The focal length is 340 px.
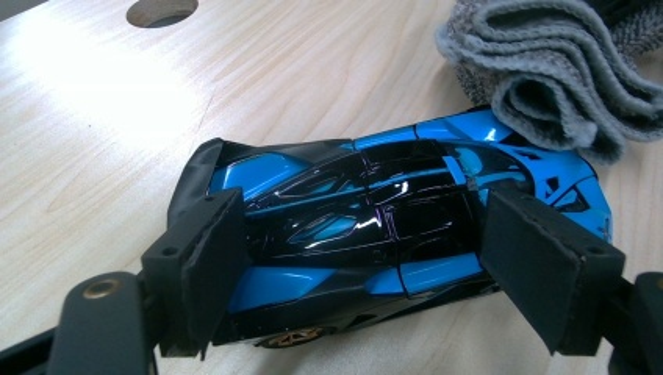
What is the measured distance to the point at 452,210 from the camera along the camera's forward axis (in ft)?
0.33

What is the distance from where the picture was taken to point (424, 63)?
19.5 centimetres

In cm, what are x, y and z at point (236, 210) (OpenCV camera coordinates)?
(-2.4, 0.6, 8.5)

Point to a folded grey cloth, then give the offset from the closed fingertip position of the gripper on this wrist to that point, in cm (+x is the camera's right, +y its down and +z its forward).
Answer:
(546, 77), offset (6.6, -4.7, 0.6)

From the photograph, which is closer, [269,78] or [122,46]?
[269,78]

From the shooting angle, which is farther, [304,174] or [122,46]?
[122,46]

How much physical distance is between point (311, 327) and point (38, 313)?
0.10 metres

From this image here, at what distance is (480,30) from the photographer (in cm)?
12.9

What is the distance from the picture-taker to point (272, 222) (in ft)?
0.33

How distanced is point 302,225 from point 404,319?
1.93 inches

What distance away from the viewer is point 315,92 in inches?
7.19

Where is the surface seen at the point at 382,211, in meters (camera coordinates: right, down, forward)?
(0.015, 0.007, 0.102)

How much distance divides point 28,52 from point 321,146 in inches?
8.59

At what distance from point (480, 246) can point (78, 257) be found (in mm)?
147

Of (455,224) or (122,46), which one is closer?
(455,224)

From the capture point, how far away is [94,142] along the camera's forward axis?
0.548ft

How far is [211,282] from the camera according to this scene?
70mm

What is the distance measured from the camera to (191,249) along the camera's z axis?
6.6 centimetres

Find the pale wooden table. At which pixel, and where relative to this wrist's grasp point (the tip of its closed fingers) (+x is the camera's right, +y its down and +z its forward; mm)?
(102, 133), offset (-126, -35, 57)
